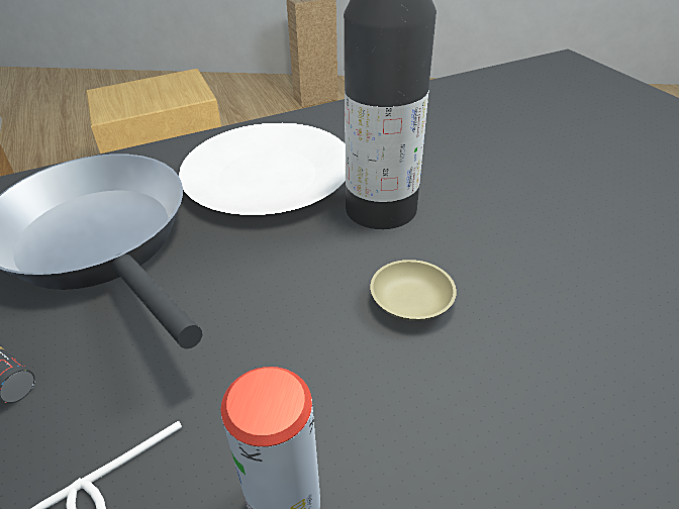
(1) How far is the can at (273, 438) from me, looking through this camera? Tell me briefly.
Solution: Its depth is about 28.7 cm.
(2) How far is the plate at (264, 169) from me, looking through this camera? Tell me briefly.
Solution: Its depth is about 73.9 cm.
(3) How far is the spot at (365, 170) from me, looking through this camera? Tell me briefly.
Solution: Its depth is about 59.1 cm.
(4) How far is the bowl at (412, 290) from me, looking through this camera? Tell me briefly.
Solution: Its depth is about 55.4 cm.
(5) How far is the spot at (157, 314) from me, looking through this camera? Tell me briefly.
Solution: Its depth is about 45.4 cm.
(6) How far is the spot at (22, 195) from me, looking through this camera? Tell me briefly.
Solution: Its depth is about 65.2 cm.
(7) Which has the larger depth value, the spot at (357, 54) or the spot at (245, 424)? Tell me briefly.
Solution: It's the spot at (357, 54).
